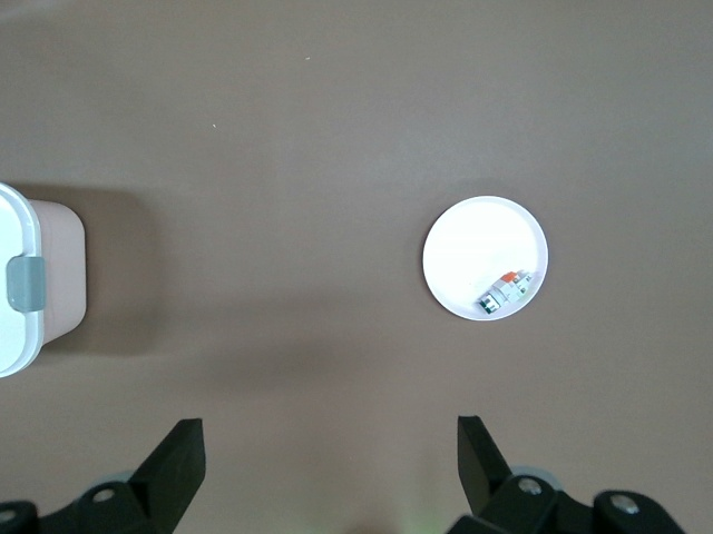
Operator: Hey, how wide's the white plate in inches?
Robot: It's about 7.3 in across.
